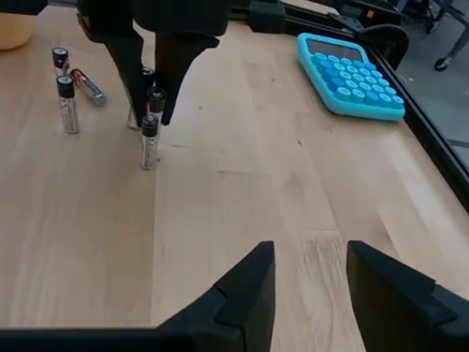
Approaching the small dark cylindrical battery at [66, 84] to sweep it apart from the calculator: come at it from the right or left, in camera terms?
a: left
b: right
-> b
Turn this photo upside down. Is the small dark cylindrical battery at [66, 84] then to the right or left of the gripper?
a: left
b: right
-> b
A gripper heading camera-right to come level with the calculator halts here. Which error is this, overshot or stopped short?
a: overshot
b: stopped short
-> b
